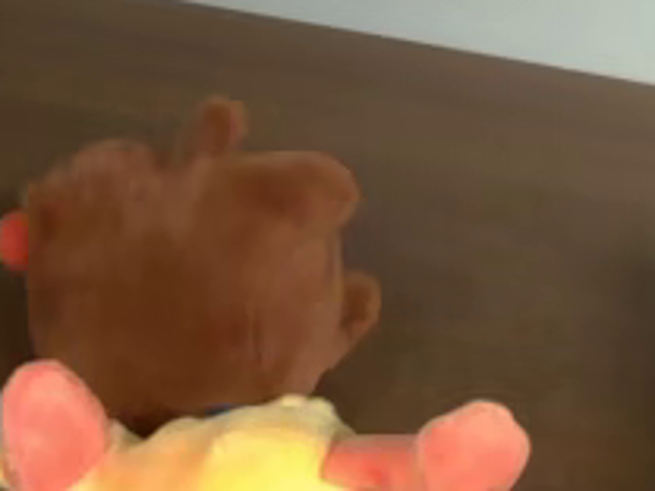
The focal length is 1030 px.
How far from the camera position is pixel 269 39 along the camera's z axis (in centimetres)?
59.1

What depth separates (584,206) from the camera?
0.484 m

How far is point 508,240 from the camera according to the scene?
453 millimetres

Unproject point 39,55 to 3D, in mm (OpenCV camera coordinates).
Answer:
(-150, -100, 538)

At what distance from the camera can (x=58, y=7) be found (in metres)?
0.589

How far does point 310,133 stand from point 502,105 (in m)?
0.122

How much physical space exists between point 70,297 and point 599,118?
1.165 ft

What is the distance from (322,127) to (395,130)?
3.8 centimetres

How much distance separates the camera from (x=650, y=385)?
1.263 feet

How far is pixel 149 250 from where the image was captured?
0.299 meters

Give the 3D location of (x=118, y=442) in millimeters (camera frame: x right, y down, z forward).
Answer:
(-52, 49, 265)

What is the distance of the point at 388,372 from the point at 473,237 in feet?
0.335

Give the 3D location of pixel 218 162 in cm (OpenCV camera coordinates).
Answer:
(-3.3, -2.6, 31.3)

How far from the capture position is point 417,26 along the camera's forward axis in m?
0.614

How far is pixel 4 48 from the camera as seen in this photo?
0.540 meters

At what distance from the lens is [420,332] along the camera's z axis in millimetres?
394
